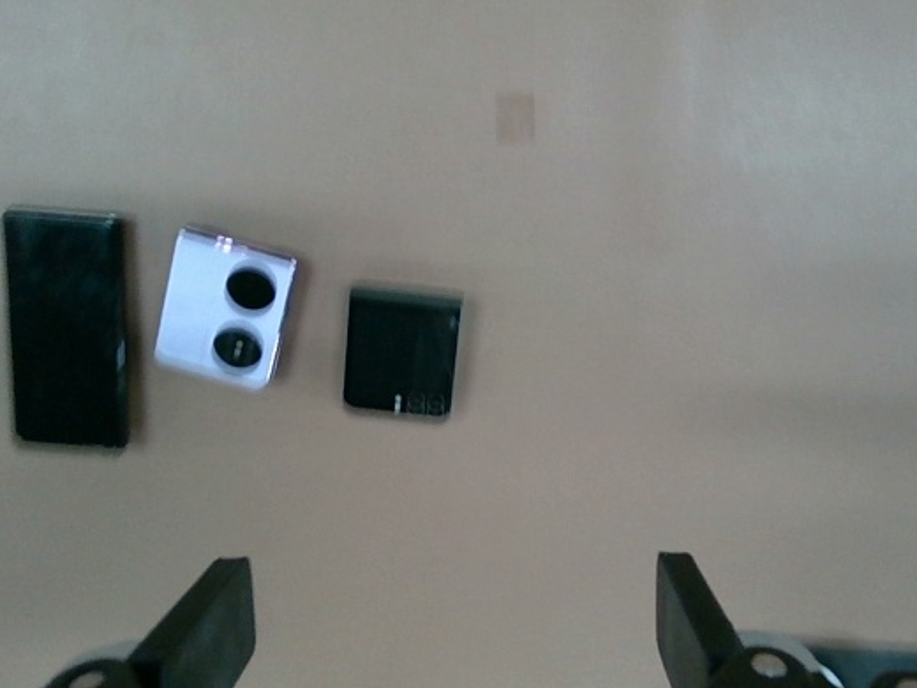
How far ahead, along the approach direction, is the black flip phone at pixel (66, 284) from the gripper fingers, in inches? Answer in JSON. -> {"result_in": 10.7}
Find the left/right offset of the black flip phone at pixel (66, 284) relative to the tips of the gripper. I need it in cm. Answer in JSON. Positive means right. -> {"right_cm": -26.6}
